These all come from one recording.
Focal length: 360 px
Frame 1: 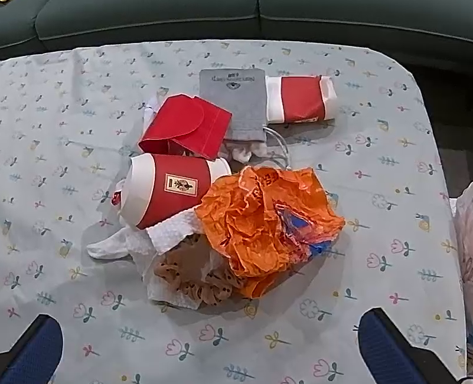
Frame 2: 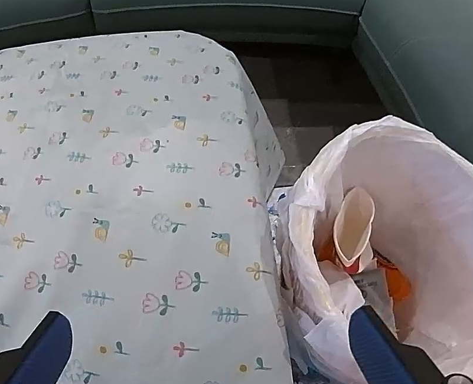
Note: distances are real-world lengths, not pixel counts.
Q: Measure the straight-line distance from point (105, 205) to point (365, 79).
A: ~110.3 cm
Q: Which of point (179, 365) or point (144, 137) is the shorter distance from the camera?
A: That's point (179, 365).
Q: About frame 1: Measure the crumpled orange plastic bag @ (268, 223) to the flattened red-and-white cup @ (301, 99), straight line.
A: 19.4 cm or so.
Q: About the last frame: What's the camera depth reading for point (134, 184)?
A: It's 30.5 cm away.
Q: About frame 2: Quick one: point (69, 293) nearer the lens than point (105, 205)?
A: yes
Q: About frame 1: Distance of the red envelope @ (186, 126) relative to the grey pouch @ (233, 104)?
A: It comes to 7.7 cm.
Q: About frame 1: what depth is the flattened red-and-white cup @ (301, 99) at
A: 40.1 cm from the camera.
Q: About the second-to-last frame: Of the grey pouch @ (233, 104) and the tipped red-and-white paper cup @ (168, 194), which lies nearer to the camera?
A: It looks like the tipped red-and-white paper cup is nearer.
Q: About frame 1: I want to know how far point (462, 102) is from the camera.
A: I'd say 107.1 cm.
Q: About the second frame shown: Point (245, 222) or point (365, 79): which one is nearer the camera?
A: Point (245, 222) is the nearer one.
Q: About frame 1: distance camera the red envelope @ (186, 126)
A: 33.2 cm.
